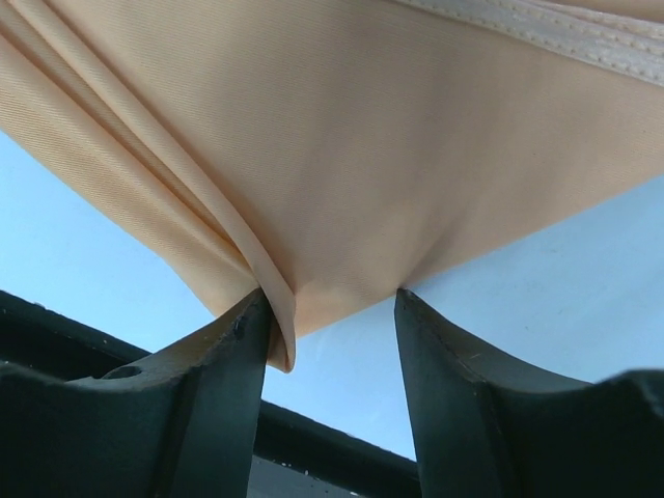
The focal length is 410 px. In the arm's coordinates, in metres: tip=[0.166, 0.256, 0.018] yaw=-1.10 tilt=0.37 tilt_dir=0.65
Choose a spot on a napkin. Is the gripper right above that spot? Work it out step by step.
Napkin: pixel (342, 156)
Going straight down, the gripper lands at: (334, 291)
Error right in the picture ≈ 0.004 m
Error up in the picture ≈ 0.052 m
Picture right, in the arm's axes = (cos(yaw), sin(yaw)) = (cos(-1.10), sin(-1.10)) = (0.454, -0.891)
Picture up, in the arm's axes = (-sin(yaw), cos(yaw)) = (0.891, 0.454)
Move = error right × picture right + error up × picture up = 0.004 × (0.454, -0.891) + 0.052 × (0.891, 0.454) = (0.048, 0.020) m
Goal = tip + move = (0.166, 0.256) + (0.048, 0.020) = (0.214, 0.276) m
Distance to move = √(0.048² + 0.020²) = 0.052 m
Lined up (within 0.02 m)? 0.052 ≥ 0.02, so no
